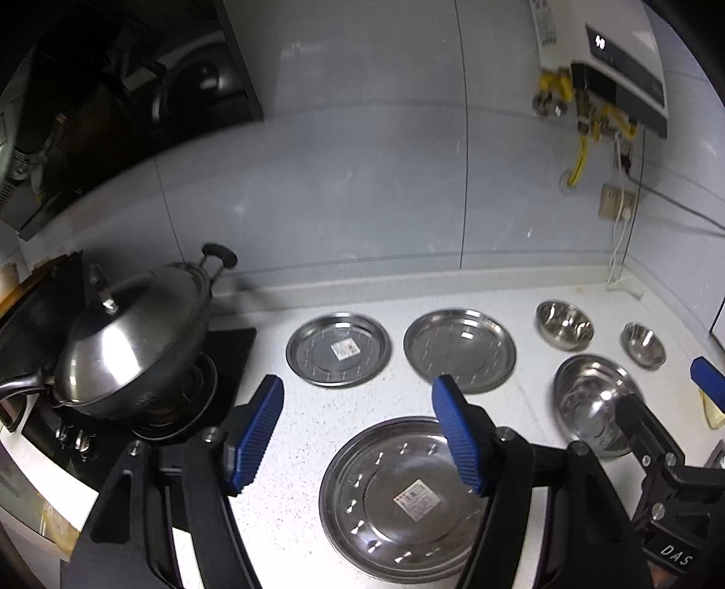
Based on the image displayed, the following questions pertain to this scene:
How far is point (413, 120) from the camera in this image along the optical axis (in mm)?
425

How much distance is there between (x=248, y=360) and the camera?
496mm

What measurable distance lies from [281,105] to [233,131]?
105mm

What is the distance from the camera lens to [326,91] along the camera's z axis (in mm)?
383

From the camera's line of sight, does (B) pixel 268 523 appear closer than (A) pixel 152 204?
Yes

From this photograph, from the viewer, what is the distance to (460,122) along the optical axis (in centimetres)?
42.6

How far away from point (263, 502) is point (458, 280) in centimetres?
58.2

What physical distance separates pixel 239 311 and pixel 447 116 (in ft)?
2.022

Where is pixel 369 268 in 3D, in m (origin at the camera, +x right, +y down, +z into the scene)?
(0.006, -0.088, 0.612)

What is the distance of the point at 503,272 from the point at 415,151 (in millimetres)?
352

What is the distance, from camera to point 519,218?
21.86 inches

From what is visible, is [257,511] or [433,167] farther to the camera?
[433,167]

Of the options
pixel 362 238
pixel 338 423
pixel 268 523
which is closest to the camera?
pixel 268 523

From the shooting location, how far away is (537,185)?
1.656ft

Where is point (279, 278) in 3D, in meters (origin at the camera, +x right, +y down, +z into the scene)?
(-0.195, -0.068, 0.610)

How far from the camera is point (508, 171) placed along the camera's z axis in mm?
487

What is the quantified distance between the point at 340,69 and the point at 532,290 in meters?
0.663

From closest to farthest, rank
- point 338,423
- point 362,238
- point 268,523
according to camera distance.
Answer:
1. point 268,523
2. point 338,423
3. point 362,238

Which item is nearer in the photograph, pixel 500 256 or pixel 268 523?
pixel 268 523

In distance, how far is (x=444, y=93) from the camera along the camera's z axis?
392 millimetres

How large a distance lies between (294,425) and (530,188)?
659 mm

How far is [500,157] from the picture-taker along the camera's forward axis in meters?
0.467

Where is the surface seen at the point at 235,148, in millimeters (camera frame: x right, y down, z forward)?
(-252, -307, 436)
